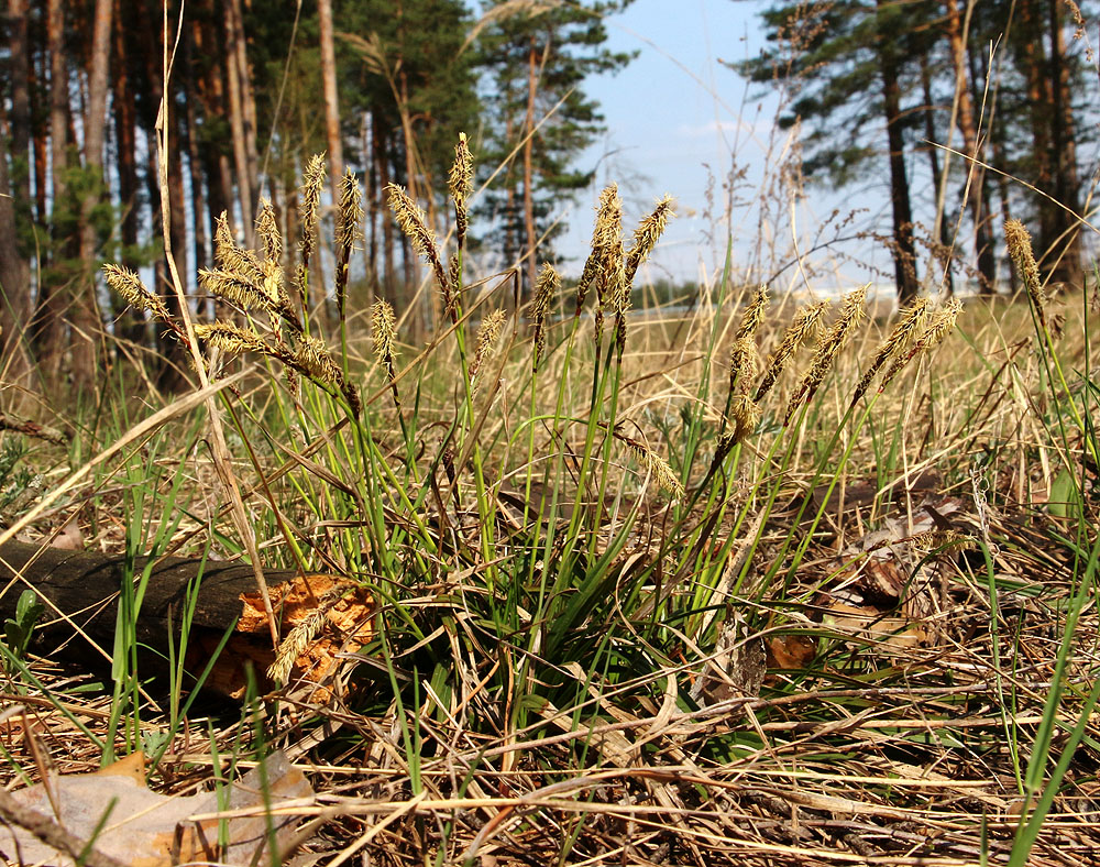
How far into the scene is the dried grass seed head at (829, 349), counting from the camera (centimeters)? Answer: Roughly 17.9 centimeters.
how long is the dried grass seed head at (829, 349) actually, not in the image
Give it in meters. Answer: Roughly 0.027 meters.
